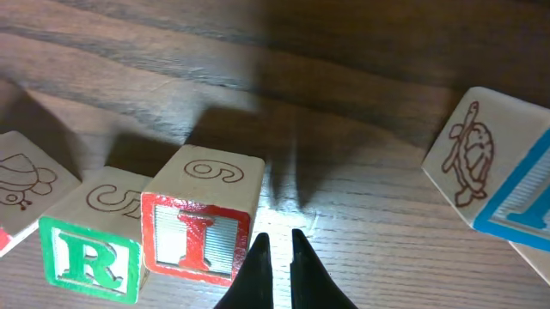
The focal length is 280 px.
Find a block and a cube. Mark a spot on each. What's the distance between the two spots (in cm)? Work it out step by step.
Block: at (201, 193), depth: about 7.8 cm
Cube: at (90, 226), depth: about 8.3 cm
Difference in the image plane: about 3.6 cm
Depth difference = 8.3 - 7.8 = 0.5 cm
Straight-line distance = sqrt(difference in the image plane^2 + depth difference^2) = sqrt(3.6^2 + 0.5^2) = 3.6 cm
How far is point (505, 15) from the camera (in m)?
0.073
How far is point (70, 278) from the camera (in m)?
0.093
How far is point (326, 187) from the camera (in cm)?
10.0
